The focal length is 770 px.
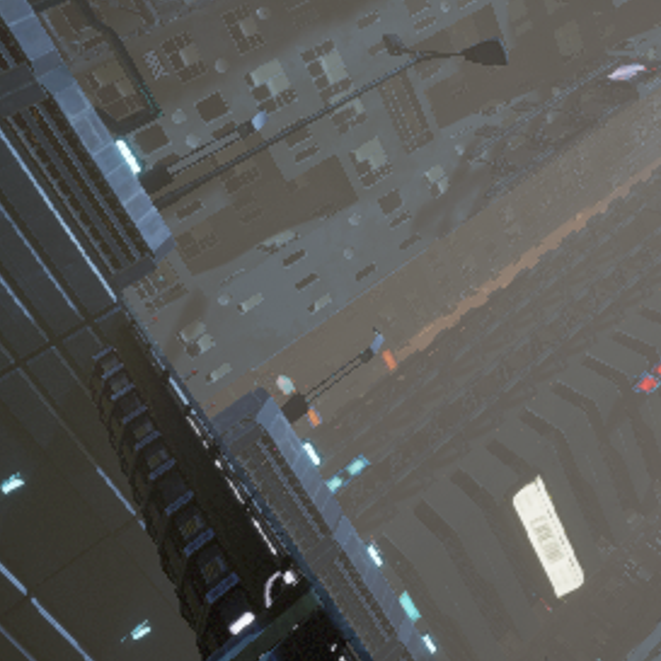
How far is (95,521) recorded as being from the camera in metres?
25.6

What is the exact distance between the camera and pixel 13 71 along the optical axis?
20.5m

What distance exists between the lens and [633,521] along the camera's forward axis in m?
68.7

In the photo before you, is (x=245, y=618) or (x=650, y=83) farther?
(x=650, y=83)

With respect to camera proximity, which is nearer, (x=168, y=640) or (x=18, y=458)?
(x=18, y=458)

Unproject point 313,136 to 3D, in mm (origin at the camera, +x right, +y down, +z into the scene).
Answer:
(-769, -9811, 38905)

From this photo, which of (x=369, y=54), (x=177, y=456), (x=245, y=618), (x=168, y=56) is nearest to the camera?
(x=245, y=618)

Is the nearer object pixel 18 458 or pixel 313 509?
pixel 18 458

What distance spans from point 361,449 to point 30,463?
35.5 meters

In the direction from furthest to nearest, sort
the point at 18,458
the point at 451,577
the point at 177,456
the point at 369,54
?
the point at 451,577 → the point at 369,54 → the point at 18,458 → the point at 177,456

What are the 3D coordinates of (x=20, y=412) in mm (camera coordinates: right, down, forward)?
(-7865, 1884, 23372)

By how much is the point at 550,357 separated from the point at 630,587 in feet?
71.9

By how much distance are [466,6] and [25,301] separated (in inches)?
1113

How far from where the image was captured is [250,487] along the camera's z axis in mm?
14323

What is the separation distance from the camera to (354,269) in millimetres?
42451

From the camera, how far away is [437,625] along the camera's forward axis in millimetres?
51890

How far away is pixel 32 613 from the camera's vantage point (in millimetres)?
25580

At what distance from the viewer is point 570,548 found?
52117 mm

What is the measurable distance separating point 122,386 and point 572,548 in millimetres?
40363

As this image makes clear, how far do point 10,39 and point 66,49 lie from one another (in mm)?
11529

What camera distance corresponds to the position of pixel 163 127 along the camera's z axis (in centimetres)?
3600

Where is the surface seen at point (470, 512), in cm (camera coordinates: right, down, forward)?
(875, 1062, 4847)

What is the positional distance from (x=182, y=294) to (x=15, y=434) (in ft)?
54.4
